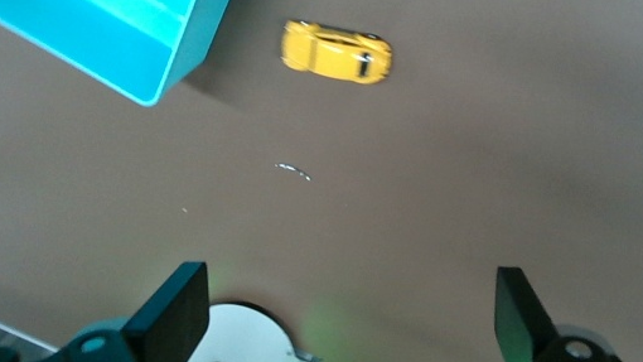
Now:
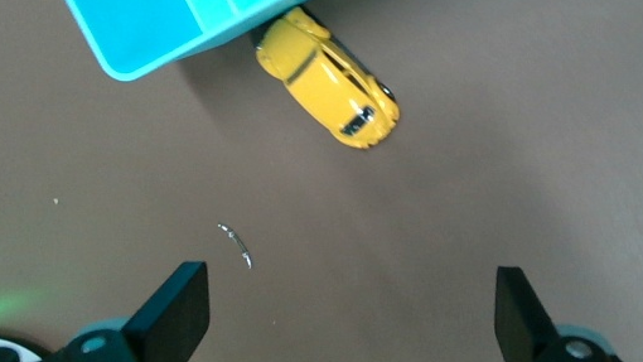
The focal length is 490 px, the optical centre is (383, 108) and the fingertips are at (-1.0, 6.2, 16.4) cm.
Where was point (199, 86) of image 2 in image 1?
[212, 92]
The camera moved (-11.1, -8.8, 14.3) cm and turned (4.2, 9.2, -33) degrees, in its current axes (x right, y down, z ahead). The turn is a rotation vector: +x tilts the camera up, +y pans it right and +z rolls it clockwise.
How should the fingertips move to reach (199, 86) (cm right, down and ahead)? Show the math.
In image 1: (212, 92)
Lens distortion: small
Without the rotation = (212, 92) rotated by (-4.2, -9.2, 33) degrees = (153, 7)
Disparity in y = 7 - 86 = -79 px
Pixels from centre = 7 - 108 = -101 px
Depth = (focal length * move down - pixels from centre * move ahead) / disparity = (490 * (-8.8) - (-101) * 14.3) / (-79) = (-4312 - (-1444.3)) / (-79) = -2867.7 / (-79) = 36.3 cm
Right of the camera = (x - centre x) * depth / focal length = (199 - 383) * 36.3 / 490 = -13.6 cm
Down from the camera = (y - centre y) * depth / focal length = (86 - 108) * 36.3 / 490 = -1.6 cm
Offset = (right, down, depth) - fingertips = (-13.6, -1.6, 36.3) - (-1.0, 6.2, 16.4) = (-12.6, -7.8, 19.9) cm
If I closed now, would that point be between the fingertips? no
